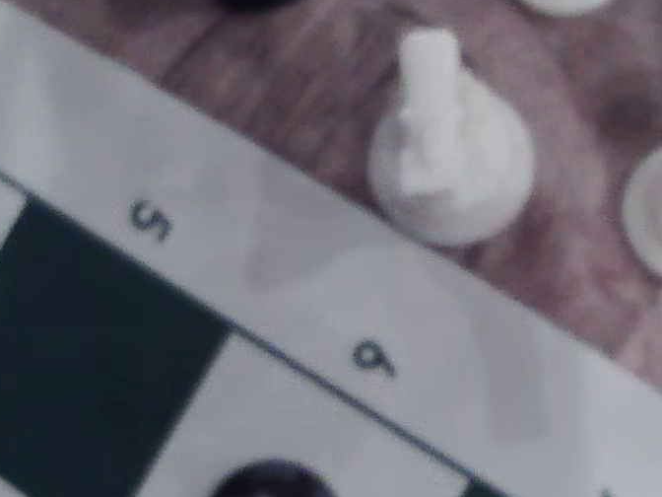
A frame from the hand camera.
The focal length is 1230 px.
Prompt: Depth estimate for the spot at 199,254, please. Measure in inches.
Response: 6.4

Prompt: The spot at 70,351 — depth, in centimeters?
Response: 16.5

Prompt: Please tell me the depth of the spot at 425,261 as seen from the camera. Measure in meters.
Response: 0.158

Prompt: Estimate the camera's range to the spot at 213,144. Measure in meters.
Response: 0.166

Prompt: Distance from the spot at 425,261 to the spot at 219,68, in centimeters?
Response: 4.0

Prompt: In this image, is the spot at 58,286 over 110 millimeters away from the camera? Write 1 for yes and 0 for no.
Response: 1

